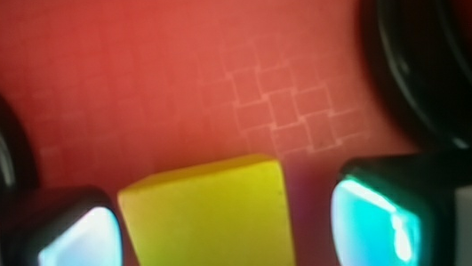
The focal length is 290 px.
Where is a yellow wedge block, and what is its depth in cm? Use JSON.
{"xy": [209, 227], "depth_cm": 5.2}
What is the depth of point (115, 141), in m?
0.08
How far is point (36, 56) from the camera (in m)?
0.08
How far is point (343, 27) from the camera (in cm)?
8.3
